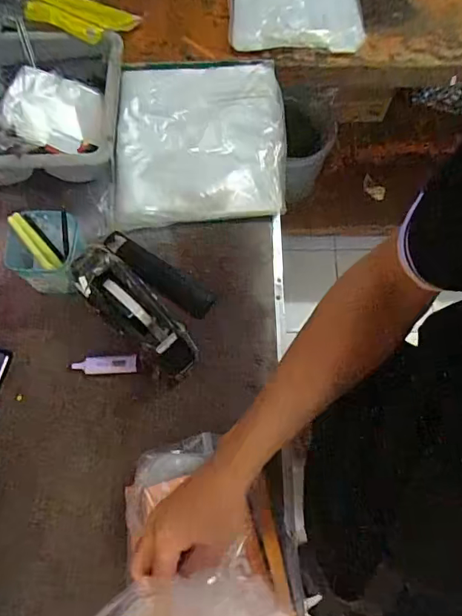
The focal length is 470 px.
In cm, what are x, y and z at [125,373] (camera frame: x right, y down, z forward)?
(-15.4, 9.5, 69.5)

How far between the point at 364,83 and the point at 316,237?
617 mm

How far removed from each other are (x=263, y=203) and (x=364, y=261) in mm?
336

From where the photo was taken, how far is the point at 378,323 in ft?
1.481

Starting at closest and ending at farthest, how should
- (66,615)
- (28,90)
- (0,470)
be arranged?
(66,615)
(0,470)
(28,90)

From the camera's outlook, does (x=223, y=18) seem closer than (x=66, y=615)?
No

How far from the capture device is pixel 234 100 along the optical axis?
2.699ft

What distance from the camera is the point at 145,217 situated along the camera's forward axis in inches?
29.95

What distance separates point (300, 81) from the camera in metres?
0.920

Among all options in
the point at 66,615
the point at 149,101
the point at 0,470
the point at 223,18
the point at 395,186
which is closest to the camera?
the point at 66,615

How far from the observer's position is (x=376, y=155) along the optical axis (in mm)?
1465

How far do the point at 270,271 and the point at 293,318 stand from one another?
870mm

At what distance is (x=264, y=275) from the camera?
2.412ft

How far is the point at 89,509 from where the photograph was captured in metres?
0.633

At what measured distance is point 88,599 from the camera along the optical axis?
59.4cm

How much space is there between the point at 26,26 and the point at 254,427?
786 millimetres

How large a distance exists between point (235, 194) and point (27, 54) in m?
0.468

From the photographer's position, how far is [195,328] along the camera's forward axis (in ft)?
2.326

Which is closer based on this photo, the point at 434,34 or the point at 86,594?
the point at 86,594

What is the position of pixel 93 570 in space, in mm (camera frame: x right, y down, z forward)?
(-171, 326, 607)

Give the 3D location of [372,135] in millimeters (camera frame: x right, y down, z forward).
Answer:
(424, -517, 1393)

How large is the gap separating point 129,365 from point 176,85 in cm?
51.2

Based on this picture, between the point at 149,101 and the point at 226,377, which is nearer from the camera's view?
the point at 226,377
